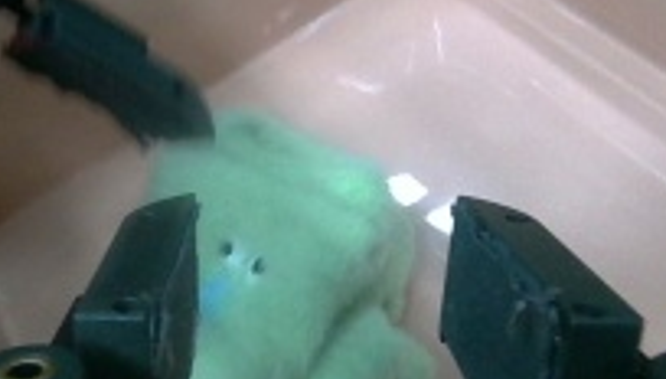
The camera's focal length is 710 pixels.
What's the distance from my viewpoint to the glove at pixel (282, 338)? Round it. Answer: 17 centimetres
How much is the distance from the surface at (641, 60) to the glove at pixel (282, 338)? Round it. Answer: 16 centimetres
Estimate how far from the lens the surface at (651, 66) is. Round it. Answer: 24 centimetres
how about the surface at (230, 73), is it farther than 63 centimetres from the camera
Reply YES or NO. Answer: NO
